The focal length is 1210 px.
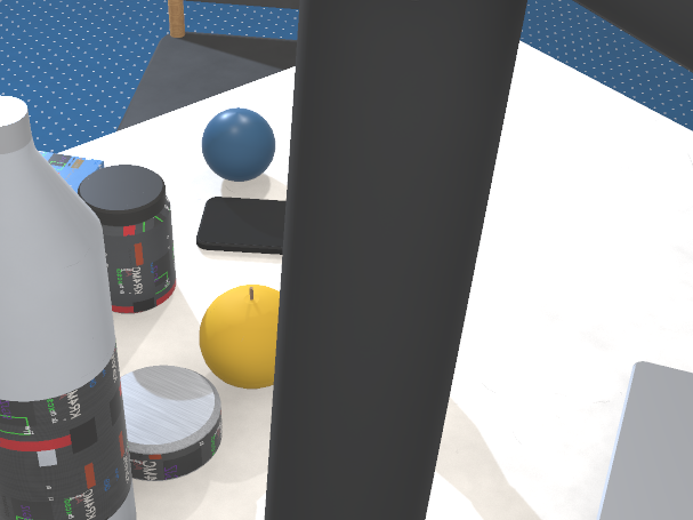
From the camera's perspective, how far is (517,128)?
3.936 feet

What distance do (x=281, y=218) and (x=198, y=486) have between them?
0.302 meters

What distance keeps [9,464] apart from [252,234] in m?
0.381

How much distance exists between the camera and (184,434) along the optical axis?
0.812m

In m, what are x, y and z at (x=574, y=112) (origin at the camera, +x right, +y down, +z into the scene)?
(0.233, -0.151, 1.228)

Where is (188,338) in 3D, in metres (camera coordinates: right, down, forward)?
(-0.122, 0.061, 0.940)

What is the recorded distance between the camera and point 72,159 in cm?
108.7

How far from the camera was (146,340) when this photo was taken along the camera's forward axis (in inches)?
36.92

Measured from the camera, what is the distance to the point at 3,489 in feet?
2.347

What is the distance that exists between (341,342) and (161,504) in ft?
1.575

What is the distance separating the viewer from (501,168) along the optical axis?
1.142 meters

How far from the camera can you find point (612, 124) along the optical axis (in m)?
1.212

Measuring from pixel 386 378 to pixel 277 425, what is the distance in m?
0.058

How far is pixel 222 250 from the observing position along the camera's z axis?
1.028 metres

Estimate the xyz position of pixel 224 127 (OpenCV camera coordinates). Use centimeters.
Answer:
(-10.8, -11.7, 107.0)

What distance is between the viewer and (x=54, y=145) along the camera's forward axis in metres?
2.799
